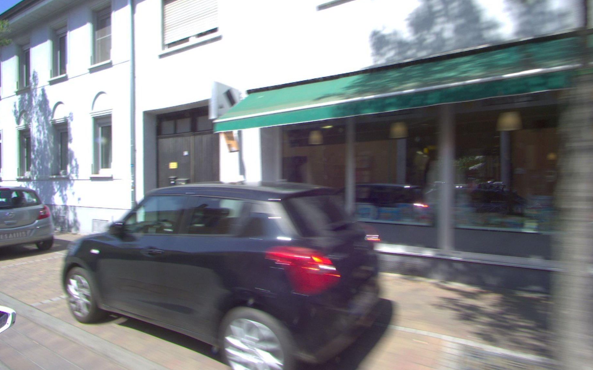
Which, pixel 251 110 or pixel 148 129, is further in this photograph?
pixel 148 129

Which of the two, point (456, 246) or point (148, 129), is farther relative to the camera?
point (148, 129)

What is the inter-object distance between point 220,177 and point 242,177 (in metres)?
1.16

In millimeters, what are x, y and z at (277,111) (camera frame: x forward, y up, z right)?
(5064, 1127, -290)

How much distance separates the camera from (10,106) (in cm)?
1247

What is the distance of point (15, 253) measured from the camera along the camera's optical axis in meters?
7.22

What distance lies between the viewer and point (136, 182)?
28.6 feet

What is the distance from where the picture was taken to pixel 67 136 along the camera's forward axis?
11.3 m

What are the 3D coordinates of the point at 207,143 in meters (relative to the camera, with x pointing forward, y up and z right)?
(7.93, 1.00, -2.19)

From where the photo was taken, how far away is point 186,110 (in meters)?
8.28

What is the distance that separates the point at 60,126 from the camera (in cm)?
1100

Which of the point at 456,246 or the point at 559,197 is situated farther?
the point at 559,197

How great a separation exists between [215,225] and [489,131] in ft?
30.2

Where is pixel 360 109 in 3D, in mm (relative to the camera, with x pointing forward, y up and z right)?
(4156, 946, 834)

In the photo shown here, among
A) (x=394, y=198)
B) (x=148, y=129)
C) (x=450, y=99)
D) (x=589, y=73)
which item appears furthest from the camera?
(x=394, y=198)

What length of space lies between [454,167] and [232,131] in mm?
3594

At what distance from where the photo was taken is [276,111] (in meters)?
5.10

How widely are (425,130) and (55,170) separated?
40.3ft

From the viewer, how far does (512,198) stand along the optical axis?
442 inches

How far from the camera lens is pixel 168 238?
3869 millimetres

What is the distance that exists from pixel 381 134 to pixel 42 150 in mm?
11733

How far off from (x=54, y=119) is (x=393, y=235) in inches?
462

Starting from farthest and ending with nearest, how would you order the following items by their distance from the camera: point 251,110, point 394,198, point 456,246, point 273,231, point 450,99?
1. point 394,198
2. point 251,110
3. point 456,246
4. point 450,99
5. point 273,231
